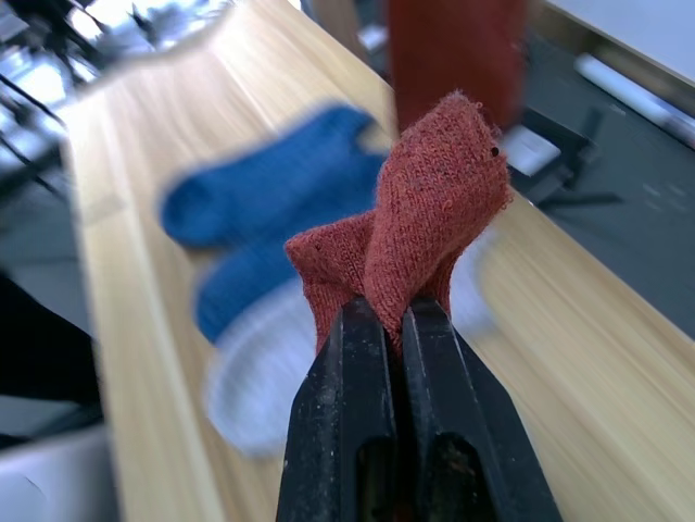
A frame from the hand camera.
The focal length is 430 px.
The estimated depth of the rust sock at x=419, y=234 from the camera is 8.9 cm.
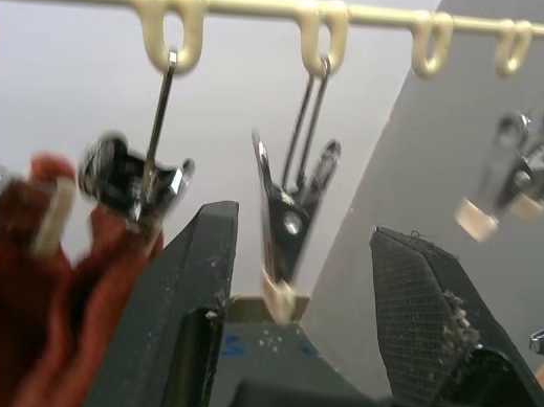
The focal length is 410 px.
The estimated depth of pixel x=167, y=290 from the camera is 6.8 cm.
